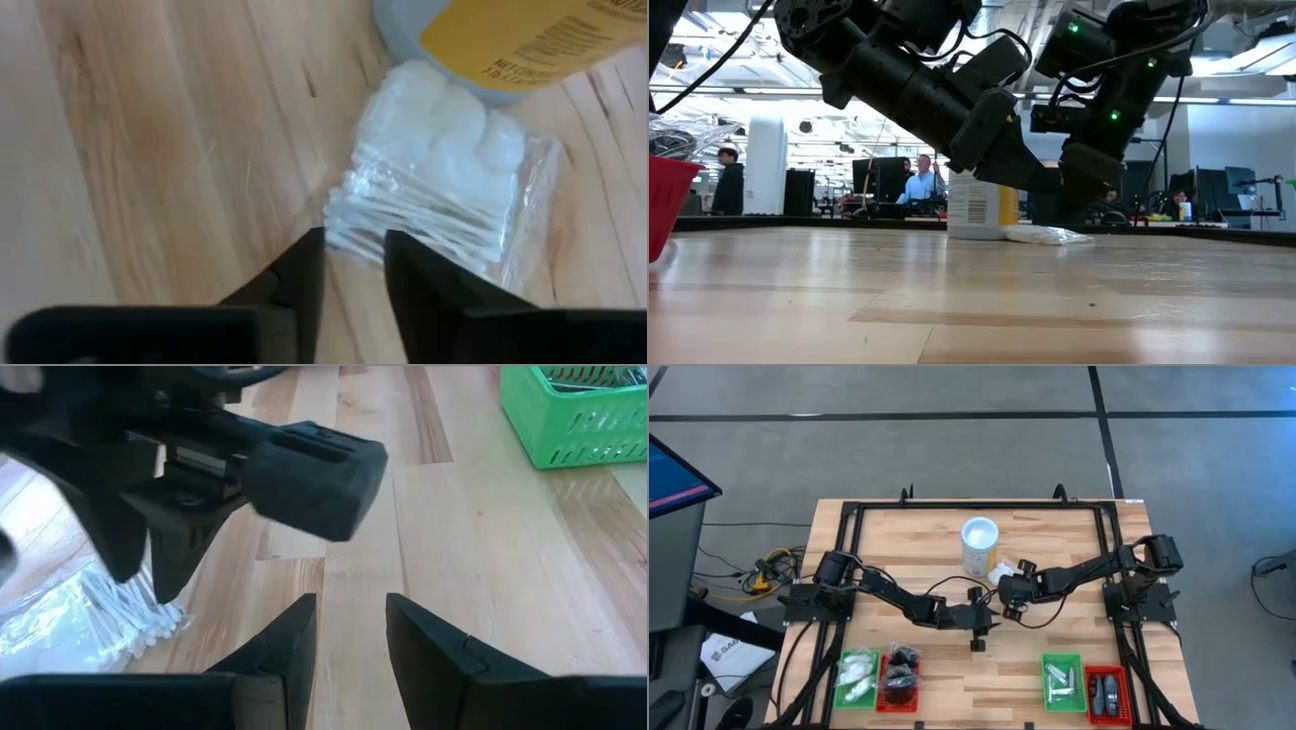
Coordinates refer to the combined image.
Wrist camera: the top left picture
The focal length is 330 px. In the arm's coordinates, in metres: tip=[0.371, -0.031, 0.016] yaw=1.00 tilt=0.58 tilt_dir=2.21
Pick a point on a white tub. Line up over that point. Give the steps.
White tub: at (507, 41)
Spot straight below the gripper: (335, 239)
Error right in the image ≈ 0.049 m
Error up in the image ≈ 0.068 m
Image right, in the arm's axes = (cos(yaw), sin(yaw)) = (cos(1.00), sin(1.00)) = (0.540, 0.841)
Image up, in the arm's axes = (-sin(yaw), cos(yaw)) = (-0.841, 0.540)
Move = error right × image right + error up × image up = 0.049 × (0.540, 0.841) + 0.068 × (-0.841, 0.540) = (-0.031, 0.078) m
New position = tip + move = (0.371, -0.031) + (-0.031, 0.078) = (0.340, 0.047) m
Length of the move = √((-0.031)² + 0.078²) = 0.084 m
Already lined up (within 0.02 m)? 0.084 ≥ 0.02, so no
